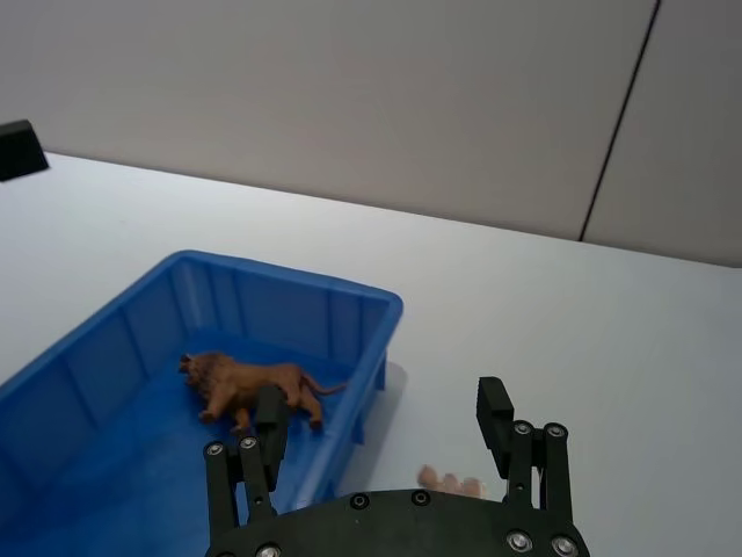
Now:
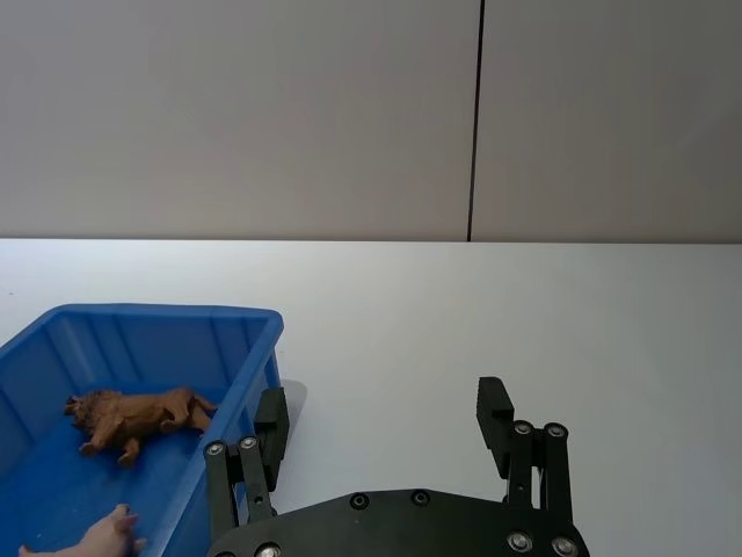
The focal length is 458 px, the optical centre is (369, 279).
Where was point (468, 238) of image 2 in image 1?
[581, 237]
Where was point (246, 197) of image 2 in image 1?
[354, 158]
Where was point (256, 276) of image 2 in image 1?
[357, 243]
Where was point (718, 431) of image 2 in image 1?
out of view
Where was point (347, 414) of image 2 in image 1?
[447, 410]
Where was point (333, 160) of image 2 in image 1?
[453, 133]
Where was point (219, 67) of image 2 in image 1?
[354, 19]
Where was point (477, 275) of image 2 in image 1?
[589, 281]
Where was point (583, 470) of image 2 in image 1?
[704, 527]
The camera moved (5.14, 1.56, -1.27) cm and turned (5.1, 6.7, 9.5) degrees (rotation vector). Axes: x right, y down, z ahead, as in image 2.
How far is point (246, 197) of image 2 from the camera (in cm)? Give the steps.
Same point in image 1: (354, 158)
Lens distortion: small
Corrected for the turn = (354, 158) rotated by (-5.1, -6.7, -9.5) degrees = (285, 208)
Shift in x = 285 − 246 = 39 px
Pixels from centre = 285 − 369 = -84 px
Depth = (focal length × move right − pixels from centre × move ahead) / shift = (458 × 5.14 − (-84) × (-1.27)) / 39 = (2354.12 − 106.68) / 39 = 2247.44 / 39 = 57.6 cm
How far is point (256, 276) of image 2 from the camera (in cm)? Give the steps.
Same point in image 1: (357, 243)
Lens distortion: small
Corrected for the turn = (357, 243) rotated by (-5.1, -6.7, -9.5) degrees = (301, 290)
Shift in x = 301 − 256 = 45 px
Pixels from centre = 301 − 369 = -68 px
Depth = (focal length × move right − pixels from centre × move ahead) / shift = (458 × 5.14 − (-68) × (-1.27)) / 45 = (2354.12 − 86.36) / 45 = 2267.76 / 45 = 50.4 cm
